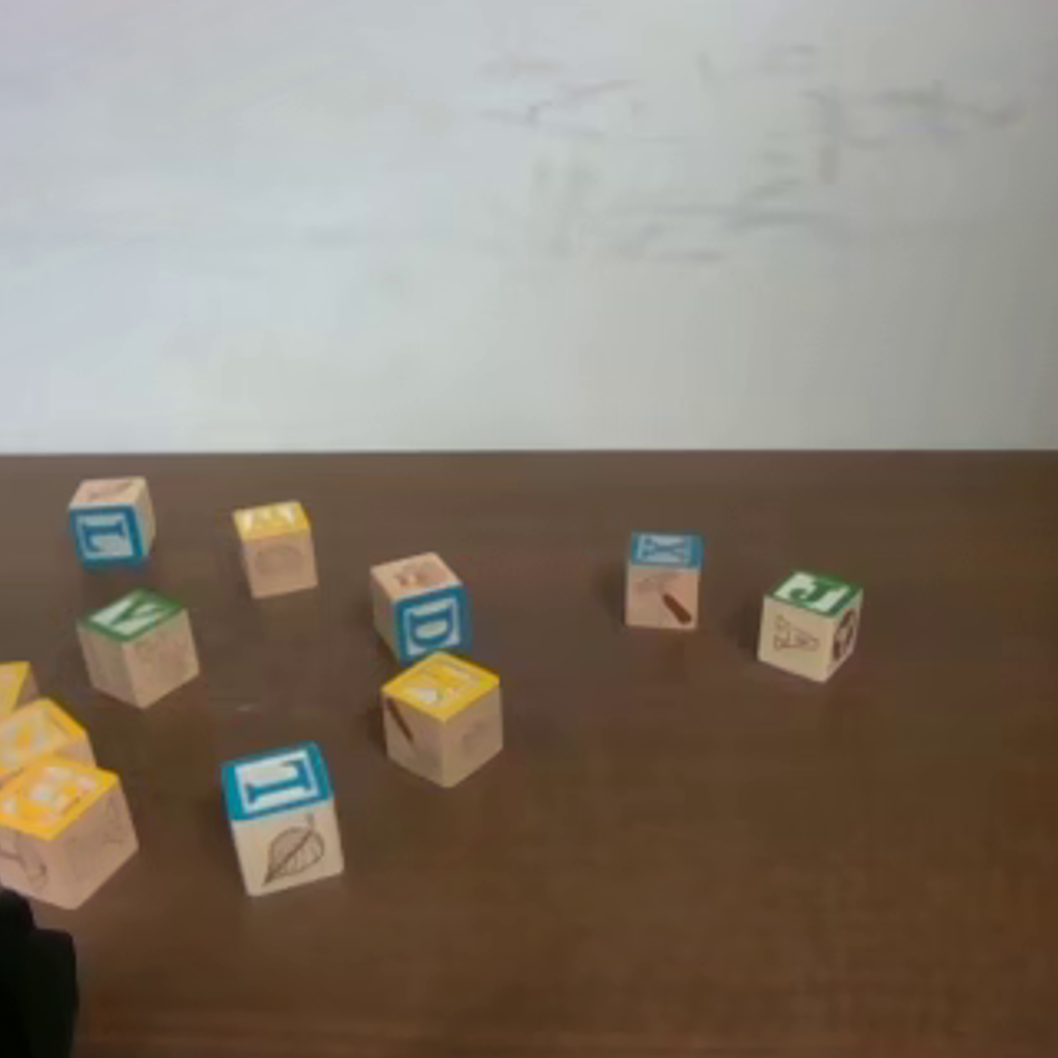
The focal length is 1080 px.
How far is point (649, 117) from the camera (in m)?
0.538
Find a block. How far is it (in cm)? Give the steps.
Position in the image: (282, 801)
Opposite edges: (267, 756), (299, 884)
Size in the image = √((299 - 267)² + (884 - 756)²) = 132 px
Physical size ≈ 4.0 cm
Depth = focal length × physical size / size in the image = 1080 × 4.0 / 132 = 32.7 cm
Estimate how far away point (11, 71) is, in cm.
52.6
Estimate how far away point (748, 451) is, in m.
0.629
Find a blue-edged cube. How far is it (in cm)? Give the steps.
Position in the image: (110, 504)
Opposite edges: (70, 526), (153, 519)
Size in the image = √((153 - 70)² + (526 - 519)²) = 83 px
Physical size ≈ 3.7 cm
Depth = focal length × physical size / size in the image = 1080 × 3.7 / 83 = 48.1 cm
